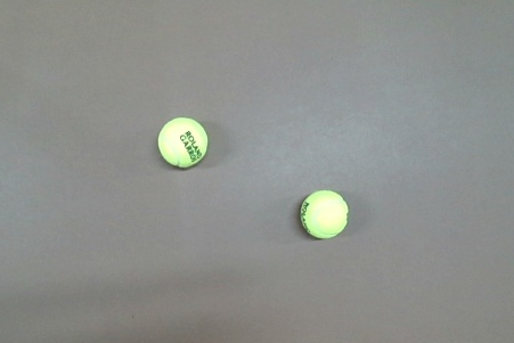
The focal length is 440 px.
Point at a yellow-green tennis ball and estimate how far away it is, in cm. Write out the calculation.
Position in the image: (182, 138)
Opposite edges: (182, 117), (182, 168)
Size in pixels = 168 - 117 = 51 px
Actual size ≈ 6.8 cm
Depth = focal length · actual size / size in pixels = 440 · 6.8 / 51 = 58.7 cm
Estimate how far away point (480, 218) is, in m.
0.658
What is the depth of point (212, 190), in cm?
66.1
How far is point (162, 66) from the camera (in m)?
0.644
